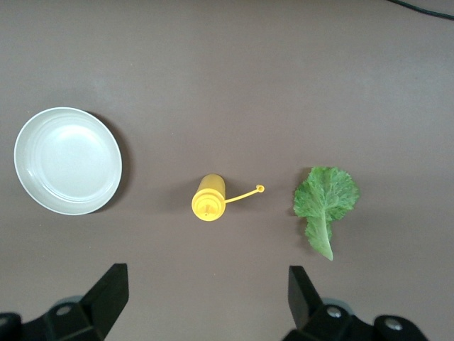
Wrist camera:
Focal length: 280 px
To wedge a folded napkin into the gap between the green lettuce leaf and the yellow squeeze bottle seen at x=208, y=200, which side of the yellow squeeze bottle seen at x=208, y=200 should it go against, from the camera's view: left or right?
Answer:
Right
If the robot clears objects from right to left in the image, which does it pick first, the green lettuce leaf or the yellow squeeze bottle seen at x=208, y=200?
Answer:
The green lettuce leaf
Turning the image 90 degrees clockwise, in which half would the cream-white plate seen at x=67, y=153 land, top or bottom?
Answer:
Top
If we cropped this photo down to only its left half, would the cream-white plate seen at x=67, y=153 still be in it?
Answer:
Yes
